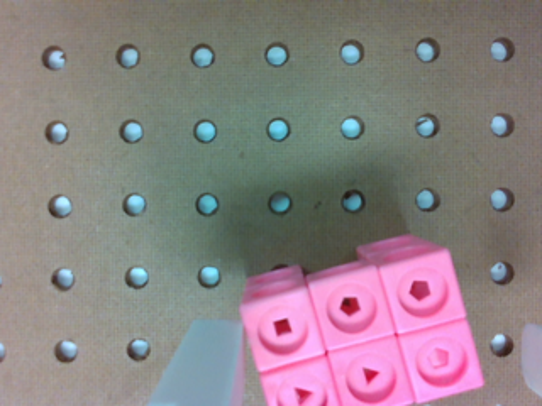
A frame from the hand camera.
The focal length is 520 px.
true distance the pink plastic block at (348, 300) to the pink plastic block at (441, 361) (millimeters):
30
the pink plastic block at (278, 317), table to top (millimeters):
40
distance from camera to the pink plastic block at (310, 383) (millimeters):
142
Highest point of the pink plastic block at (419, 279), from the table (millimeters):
42
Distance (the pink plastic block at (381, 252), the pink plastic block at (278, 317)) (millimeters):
40
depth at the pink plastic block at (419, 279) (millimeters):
141
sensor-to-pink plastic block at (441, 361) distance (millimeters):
145
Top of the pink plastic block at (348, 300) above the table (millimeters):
41
